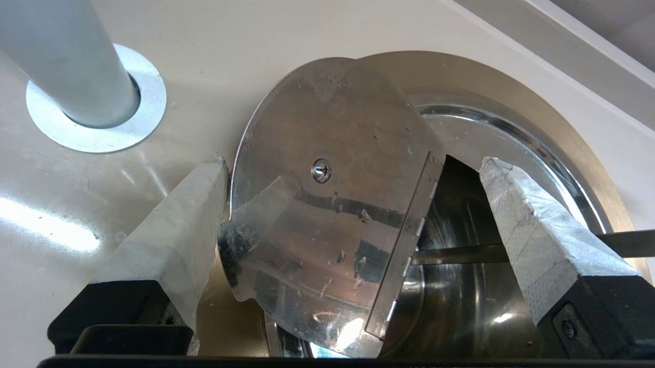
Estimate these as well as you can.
* **the stainless lid located at (327, 204) depth (from camera):** 16.0 centimetres
* **Euclidean the spot at pixel (221, 69)–the stainless lid located at (327, 204):** 10.3 centimetres
* **direct distance the spot at pixel (166, 129)–the spot at pixel (83, 237):** 6.4 centimetres
* **measured depth of the spot at pixel (461, 179):** 21.4 centimetres
* **more distant of the spot at pixel (83, 237) / the spot at pixel (221, 69):** the spot at pixel (221, 69)
